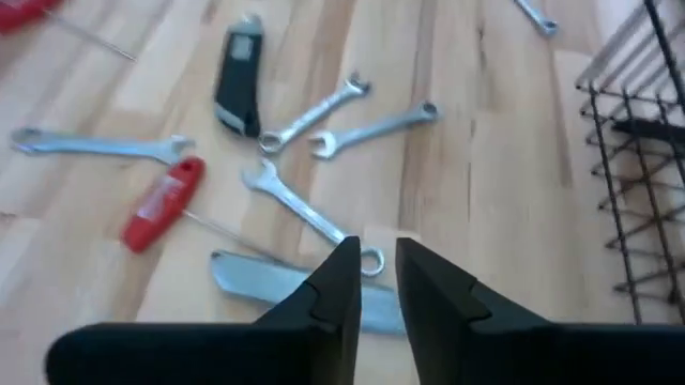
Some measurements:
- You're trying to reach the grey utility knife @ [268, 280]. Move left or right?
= left
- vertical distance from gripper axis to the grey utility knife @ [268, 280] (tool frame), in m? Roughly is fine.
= 0.07 down
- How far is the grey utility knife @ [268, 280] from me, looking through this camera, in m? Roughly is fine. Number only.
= 0.22
